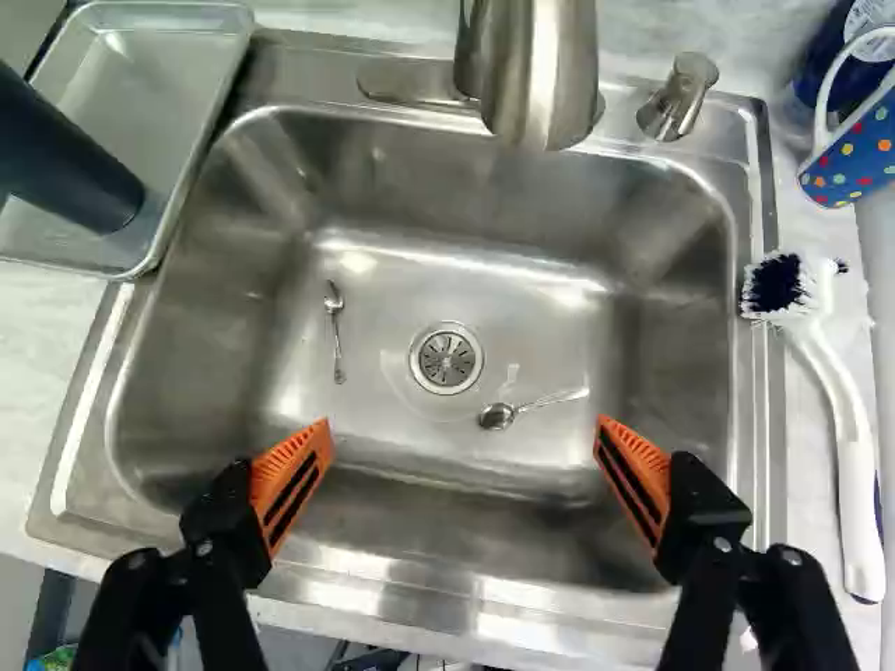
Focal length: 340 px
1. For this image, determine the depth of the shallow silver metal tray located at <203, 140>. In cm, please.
About 31.9cm.
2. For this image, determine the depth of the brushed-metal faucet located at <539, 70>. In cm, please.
About 13.2cm.
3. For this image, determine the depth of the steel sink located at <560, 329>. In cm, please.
About 51.8cm.
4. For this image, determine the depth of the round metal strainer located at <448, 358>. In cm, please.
About 51.5cm.
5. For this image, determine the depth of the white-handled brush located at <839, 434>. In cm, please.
About 26.7cm.
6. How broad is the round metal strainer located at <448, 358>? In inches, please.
Somewhere near 4.4in.
